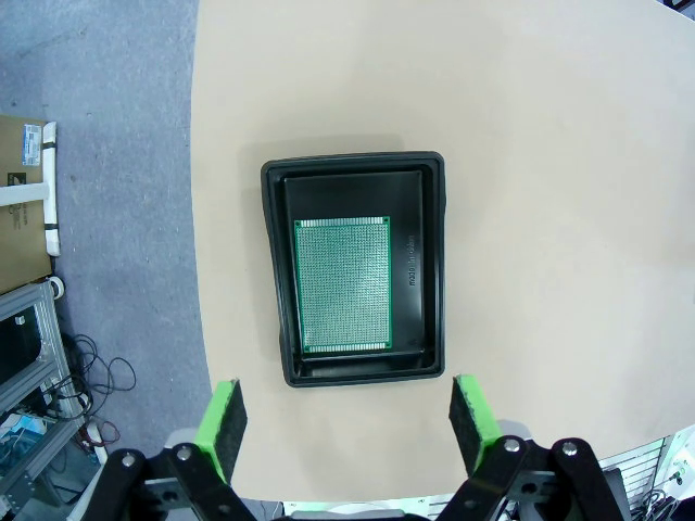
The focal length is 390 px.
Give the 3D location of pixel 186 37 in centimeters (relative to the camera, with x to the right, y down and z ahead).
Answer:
(-52.0, -72.9, 102.7)

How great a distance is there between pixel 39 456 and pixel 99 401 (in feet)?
1.331

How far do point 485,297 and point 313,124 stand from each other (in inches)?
8.49

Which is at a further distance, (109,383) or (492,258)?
(109,383)

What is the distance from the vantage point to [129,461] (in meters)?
0.086

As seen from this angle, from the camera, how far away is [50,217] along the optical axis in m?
1.115

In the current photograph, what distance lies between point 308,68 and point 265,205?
0.121 metres

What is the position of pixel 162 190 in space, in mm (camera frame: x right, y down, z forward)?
(-597, -240, 1140)

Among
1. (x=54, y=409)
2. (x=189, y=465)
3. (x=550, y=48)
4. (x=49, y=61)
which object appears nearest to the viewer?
(x=189, y=465)

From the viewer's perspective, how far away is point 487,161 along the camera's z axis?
0.316 metres

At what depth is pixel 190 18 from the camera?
1.011 metres

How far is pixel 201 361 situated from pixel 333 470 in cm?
103.8

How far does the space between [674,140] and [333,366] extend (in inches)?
17.65

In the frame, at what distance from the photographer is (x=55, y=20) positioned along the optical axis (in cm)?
96.1

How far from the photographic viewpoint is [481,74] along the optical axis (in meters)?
0.298

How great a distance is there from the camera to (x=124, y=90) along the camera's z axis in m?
1.056

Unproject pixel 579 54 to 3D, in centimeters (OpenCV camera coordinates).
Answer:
(22.4, -20.5, 29.4)

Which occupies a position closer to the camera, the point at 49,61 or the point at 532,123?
the point at 532,123

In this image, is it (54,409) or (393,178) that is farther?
(54,409)

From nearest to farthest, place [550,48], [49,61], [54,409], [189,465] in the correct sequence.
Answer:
[189,465]
[550,48]
[49,61]
[54,409]

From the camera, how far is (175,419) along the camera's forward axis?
1342 mm

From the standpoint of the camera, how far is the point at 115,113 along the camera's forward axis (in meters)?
1.073

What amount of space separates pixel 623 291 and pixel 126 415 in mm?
1668
